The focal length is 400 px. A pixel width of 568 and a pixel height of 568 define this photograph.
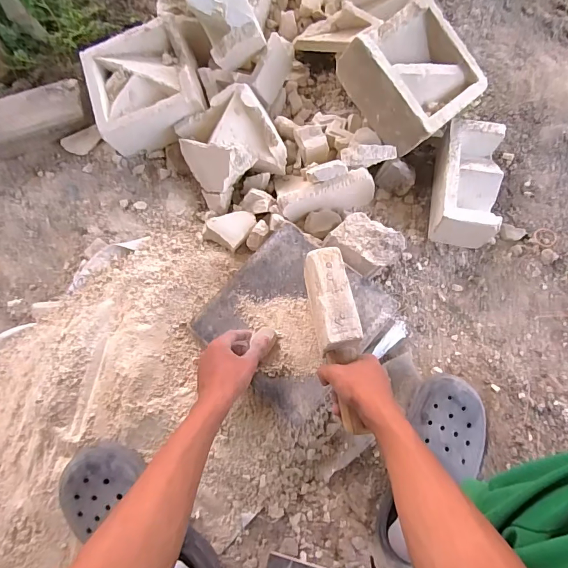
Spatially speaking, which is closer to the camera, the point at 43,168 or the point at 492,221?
the point at 492,221

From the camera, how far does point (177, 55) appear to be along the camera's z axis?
81.7 cm

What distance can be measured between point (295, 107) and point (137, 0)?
1.663ft

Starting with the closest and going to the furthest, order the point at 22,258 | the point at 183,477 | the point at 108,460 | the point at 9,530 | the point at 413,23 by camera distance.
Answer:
the point at 183,477 < the point at 108,460 < the point at 9,530 < the point at 413,23 < the point at 22,258

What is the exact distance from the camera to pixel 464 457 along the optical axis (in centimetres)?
54.8

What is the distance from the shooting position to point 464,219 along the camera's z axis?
0.637 meters

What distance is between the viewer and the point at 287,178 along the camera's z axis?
78.0 cm

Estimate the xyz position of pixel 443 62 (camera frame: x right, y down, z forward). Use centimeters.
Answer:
(29.1, -40.1, 70.7)

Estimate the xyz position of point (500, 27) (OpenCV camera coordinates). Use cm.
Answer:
(47.3, -55.7, 84.0)

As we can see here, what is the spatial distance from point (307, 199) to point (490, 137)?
35.8 cm

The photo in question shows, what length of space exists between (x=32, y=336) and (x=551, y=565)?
0.780 metres

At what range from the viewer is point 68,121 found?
2.774 feet

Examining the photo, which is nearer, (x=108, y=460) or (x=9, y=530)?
(x=108, y=460)

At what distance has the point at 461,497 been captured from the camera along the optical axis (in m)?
0.344

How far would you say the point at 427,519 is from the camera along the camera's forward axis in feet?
1.124

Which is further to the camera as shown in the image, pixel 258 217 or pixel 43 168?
pixel 43 168

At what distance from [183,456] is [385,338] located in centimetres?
37.4

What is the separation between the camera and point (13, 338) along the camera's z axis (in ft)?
2.453

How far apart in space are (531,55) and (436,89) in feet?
1.056

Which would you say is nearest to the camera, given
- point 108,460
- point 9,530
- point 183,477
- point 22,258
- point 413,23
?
point 183,477

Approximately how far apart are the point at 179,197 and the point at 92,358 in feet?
1.101

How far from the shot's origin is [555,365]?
625 millimetres

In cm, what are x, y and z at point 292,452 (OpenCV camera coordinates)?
(1.5, 25.9, 61.7)
